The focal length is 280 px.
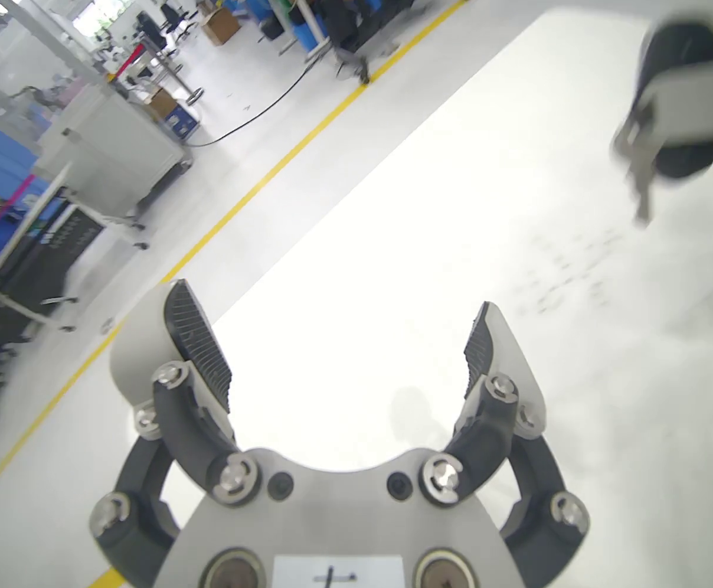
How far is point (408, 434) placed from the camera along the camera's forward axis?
0.275 meters

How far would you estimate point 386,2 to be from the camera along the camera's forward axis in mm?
1934

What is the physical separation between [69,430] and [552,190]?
2.846 m

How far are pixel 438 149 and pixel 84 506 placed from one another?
243.4cm

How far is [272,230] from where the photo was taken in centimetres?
167.6

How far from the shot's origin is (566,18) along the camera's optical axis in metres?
0.407

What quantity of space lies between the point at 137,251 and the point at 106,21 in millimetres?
5943

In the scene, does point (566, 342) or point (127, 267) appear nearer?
point (566, 342)

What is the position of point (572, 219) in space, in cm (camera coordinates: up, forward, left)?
(7.6, 28.9, -22.4)

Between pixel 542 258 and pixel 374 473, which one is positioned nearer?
pixel 374 473

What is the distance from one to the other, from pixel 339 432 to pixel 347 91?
2310 millimetres

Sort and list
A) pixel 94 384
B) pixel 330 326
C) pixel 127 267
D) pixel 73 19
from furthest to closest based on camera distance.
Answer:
pixel 73 19 > pixel 127 267 > pixel 94 384 > pixel 330 326

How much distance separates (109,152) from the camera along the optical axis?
2.252 m

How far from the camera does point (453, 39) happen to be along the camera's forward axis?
167.0 cm

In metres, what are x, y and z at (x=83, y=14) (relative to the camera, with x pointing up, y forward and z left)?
(5.130, 4.232, 4.997)

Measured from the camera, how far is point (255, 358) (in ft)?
1.259

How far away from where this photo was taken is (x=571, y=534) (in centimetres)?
6.5
